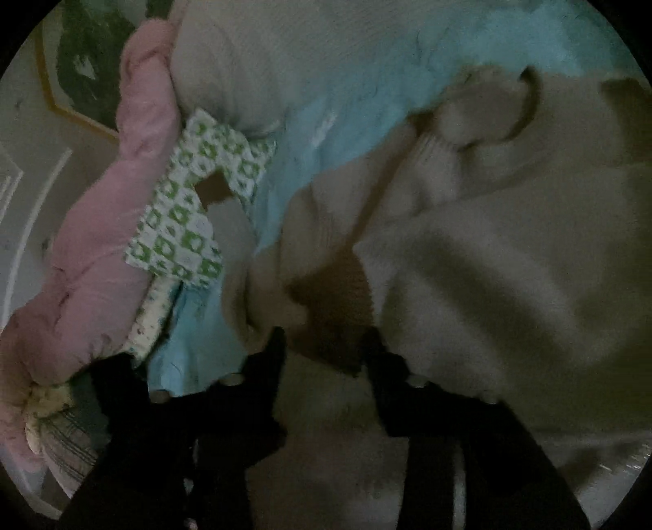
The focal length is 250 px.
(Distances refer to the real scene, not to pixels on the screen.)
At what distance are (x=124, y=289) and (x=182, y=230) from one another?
0.628 feet

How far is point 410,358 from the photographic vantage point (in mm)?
150

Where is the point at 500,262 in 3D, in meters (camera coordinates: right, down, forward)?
(0.104, -0.005, 0.124)

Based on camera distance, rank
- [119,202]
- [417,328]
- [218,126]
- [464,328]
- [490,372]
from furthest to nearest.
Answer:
[218,126]
[119,202]
[417,328]
[464,328]
[490,372]

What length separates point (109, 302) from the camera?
395 millimetres

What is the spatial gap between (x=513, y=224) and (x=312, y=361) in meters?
0.19

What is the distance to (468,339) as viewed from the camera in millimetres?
126

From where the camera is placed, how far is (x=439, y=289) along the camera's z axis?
148mm

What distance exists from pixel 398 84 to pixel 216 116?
1.386 ft

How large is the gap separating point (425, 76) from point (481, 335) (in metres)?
0.27

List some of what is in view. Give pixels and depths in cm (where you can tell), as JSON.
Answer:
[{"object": "pale pink quilt", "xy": [102, 253]}, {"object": "pillow", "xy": [183, 220], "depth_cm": 43.9}]

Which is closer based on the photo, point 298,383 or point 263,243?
point 298,383

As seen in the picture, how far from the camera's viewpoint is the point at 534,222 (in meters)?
0.11

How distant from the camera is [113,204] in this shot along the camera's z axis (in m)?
0.36

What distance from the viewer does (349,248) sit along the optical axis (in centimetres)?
22.1

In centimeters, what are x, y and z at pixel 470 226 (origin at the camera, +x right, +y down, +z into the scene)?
(9.4, -2.8, 14.2)

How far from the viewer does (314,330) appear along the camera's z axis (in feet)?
0.74

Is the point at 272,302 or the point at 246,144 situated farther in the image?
the point at 246,144
